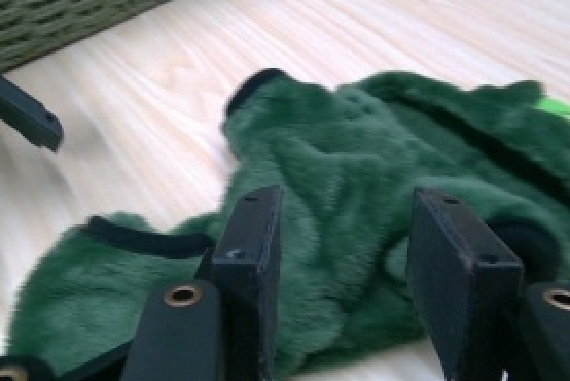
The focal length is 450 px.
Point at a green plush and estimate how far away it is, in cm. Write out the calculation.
Pixel: (385, 136)
Edge pixels: (238, 93), (347, 362)
Apparent span = sqrt((347 - 238)^2 + (362 - 93)^2) = 290 px
Actual span ≈ 13.5 cm
Distance from the camera = focal length * actual span / apparent span = 450 * 13.5 / 290 = 20.9 cm
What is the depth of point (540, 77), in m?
0.266
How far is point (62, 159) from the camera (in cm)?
25.7
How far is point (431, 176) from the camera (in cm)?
16.9
